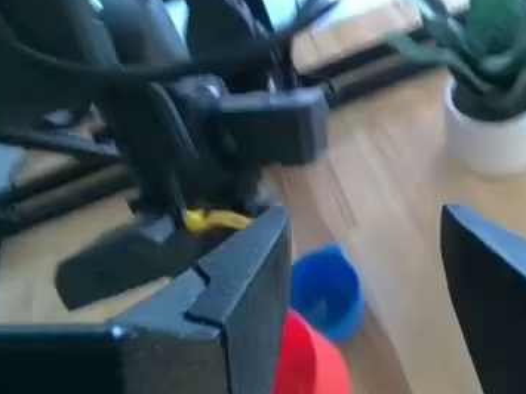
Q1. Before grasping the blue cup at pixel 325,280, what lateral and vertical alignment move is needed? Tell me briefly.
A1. Slide 1.2 cm to the left and 22.4 cm down.

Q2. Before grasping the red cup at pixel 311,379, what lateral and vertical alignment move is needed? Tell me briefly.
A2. Slide 1.8 cm to the left and 14.0 cm down.

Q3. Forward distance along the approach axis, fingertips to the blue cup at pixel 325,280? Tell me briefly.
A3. 28.2 cm in the pointing direction.

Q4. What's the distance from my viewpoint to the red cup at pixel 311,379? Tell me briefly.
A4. 24.1 cm, roughly.

